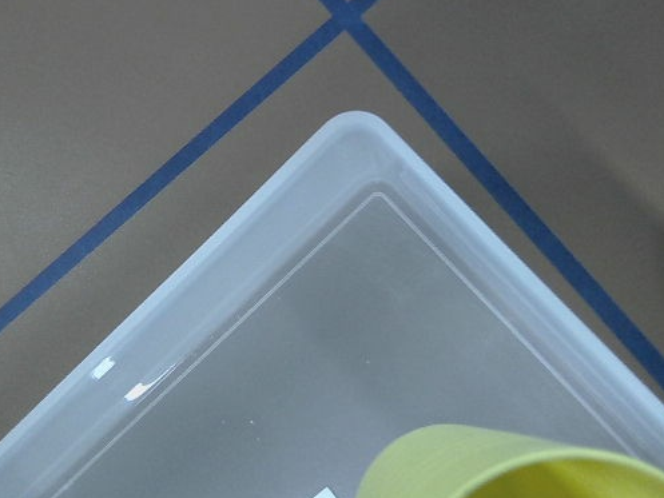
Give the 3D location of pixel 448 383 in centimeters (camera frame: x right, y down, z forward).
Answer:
(5.6, 6.5, 30.4)

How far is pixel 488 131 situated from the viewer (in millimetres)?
303

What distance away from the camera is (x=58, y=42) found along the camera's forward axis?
13.32 inches

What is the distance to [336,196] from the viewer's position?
31.1cm

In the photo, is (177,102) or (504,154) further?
(177,102)

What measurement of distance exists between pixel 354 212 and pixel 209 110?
9.5cm

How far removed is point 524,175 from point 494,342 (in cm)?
8.1

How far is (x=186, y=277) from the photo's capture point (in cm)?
21.8

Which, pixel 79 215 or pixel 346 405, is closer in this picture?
pixel 346 405

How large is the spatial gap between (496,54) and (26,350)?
0.961 ft

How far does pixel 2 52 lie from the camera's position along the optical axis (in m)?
0.344

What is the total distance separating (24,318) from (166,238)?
0.305 ft

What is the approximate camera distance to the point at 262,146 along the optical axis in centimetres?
32.0

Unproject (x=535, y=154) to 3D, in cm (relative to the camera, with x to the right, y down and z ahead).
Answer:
(9.8, -4.6, 30.0)

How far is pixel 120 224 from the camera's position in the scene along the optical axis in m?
0.332

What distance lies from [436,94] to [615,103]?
0.083 metres

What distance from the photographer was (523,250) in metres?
0.300

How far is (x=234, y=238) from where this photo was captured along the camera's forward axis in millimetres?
220

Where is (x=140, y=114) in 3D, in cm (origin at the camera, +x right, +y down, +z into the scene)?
(-10.3, -7.3, 33.1)

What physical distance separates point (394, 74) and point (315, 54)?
42 mm

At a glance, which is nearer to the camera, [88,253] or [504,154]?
[504,154]
